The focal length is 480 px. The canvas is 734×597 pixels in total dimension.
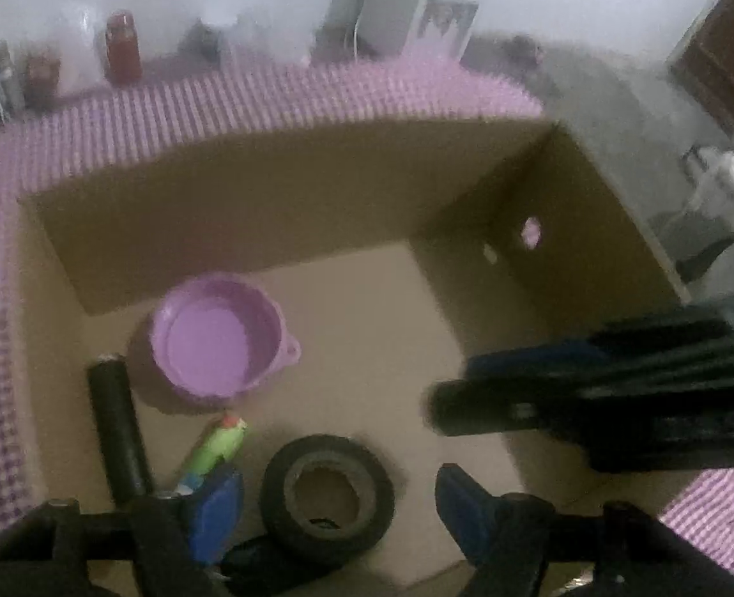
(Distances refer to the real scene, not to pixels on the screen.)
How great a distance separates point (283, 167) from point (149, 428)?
0.505 ft

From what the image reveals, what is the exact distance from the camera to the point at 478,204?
1.098ft

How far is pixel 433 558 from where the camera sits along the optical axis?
0.760 ft

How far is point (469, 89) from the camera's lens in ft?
1.562

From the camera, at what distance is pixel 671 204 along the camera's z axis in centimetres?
148.1

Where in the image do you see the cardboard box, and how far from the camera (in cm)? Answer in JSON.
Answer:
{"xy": [233, 214], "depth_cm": 24.6}

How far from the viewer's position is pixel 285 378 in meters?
0.268

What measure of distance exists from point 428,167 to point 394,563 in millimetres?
226

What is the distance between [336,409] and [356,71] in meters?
0.353

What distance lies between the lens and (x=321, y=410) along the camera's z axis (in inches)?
10.38

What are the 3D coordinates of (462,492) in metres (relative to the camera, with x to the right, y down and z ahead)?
(0.025, 0.048, 0.112)

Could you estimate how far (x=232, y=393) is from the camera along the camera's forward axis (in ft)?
0.768

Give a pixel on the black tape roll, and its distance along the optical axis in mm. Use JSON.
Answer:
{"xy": [329, 498], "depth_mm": 226}

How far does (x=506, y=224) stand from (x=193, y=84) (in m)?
0.307

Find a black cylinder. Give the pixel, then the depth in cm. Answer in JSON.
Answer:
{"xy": [118, 431], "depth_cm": 21.1}

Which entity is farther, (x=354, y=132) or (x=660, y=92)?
(x=660, y=92)

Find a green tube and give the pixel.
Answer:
(214, 454)

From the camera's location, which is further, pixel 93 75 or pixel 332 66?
pixel 93 75

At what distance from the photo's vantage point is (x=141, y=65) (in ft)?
3.737

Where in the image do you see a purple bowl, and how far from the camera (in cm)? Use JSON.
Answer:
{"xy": [223, 339], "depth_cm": 25.7}

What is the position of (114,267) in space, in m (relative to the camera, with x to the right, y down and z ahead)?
(-0.136, -0.020, 0.235)

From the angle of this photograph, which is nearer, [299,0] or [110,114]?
[110,114]
